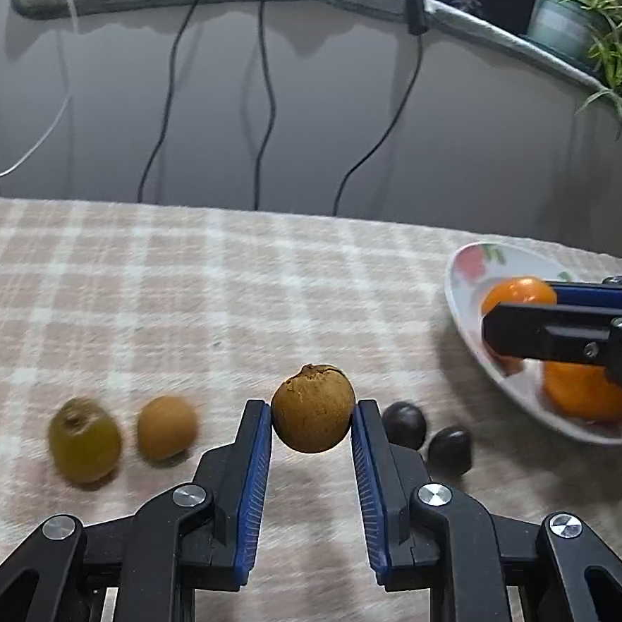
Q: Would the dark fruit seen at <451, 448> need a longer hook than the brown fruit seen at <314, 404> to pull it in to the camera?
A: yes
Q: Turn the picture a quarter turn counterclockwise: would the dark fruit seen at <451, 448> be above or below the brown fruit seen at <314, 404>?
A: above
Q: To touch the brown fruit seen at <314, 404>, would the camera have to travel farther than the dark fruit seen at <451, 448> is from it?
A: no
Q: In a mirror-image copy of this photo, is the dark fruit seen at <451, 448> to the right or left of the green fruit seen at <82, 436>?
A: left
